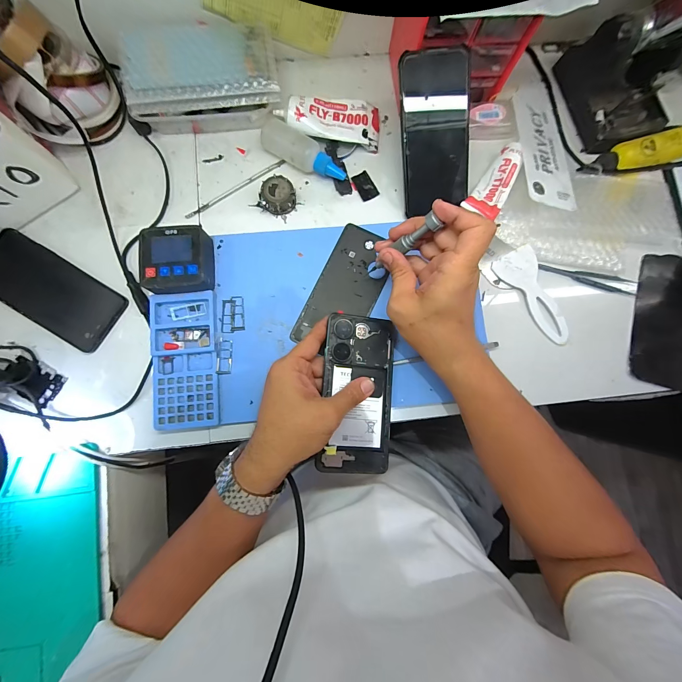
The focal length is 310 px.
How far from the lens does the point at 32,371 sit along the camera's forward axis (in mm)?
341

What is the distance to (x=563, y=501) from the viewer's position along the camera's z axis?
0.28 m

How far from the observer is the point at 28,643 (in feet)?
1.04

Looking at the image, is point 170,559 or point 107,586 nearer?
point 170,559

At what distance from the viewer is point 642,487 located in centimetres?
110.0

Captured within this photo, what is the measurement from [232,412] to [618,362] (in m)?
0.46

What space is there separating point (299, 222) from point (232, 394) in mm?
222

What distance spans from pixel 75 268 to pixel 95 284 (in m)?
0.03

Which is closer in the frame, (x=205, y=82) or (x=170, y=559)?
(x=170, y=559)

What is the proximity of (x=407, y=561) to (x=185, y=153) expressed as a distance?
0.52m

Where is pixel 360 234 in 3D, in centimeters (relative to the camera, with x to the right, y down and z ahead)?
(2.4, -13.1, 37.5)

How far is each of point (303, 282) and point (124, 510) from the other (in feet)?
1.10

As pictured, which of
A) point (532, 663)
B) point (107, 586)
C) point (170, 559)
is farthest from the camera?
point (107, 586)

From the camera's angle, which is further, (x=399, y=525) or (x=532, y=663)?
(x=399, y=525)

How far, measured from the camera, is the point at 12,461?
0.32 meters

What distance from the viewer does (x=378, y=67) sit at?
0.42 m

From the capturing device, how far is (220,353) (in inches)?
13.55

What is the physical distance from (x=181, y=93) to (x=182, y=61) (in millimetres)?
42

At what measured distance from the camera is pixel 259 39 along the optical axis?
36.0 centimetres

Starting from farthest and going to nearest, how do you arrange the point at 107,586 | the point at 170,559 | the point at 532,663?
1. the point at 107,586
2. the point at 170,559
3. the point at 532,663

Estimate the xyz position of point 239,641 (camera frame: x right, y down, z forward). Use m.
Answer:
(-0.068, 0.202, 0.206)

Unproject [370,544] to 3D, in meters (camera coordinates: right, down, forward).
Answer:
(0.028, 0.195, 0.293)

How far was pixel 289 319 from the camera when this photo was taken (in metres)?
0.36
